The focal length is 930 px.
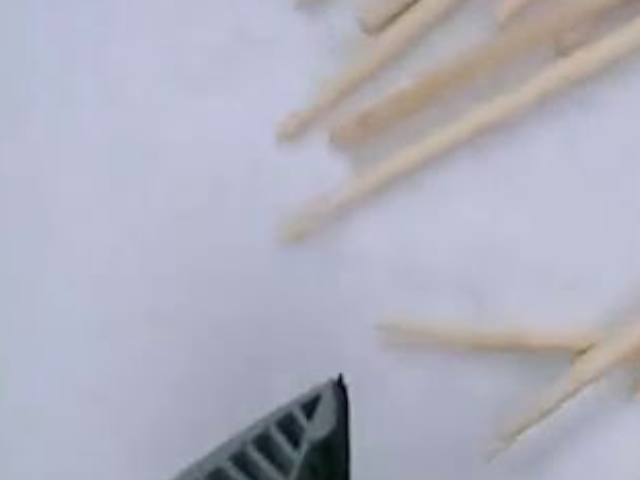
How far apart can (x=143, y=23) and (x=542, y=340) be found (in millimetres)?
116

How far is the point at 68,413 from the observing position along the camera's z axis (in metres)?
0.261

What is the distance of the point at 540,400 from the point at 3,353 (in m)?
0.151

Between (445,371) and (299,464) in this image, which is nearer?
(299,464)

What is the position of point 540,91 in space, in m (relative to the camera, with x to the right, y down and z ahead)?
(0.043, -0.029, 0.179)

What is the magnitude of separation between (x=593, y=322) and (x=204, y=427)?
10.4 centimetres

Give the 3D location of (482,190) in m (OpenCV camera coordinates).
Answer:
(0.034, -0.010, 0.192)

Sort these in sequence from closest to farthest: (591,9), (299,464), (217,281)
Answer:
(299,464) → (591,9) → (217,281)

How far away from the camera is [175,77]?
0.721ft

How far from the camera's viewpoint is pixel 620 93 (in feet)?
0.574

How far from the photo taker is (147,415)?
9.78 inches

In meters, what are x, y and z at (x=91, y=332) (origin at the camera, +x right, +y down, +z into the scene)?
(-0.059, 0.024, 0.250)

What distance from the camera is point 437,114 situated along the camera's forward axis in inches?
7.61

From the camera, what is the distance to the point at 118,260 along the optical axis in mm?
240

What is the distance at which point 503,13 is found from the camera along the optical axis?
0.181m

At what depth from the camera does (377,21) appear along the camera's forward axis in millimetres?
194

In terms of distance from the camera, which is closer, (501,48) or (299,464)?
(299,464)

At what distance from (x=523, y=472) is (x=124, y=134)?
0.402 ft

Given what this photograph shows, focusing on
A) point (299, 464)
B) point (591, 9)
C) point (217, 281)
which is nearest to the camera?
point (299, 464)

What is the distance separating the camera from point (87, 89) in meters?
0.232

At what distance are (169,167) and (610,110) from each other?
105 millimetres

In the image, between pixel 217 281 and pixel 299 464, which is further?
pixel 217 281
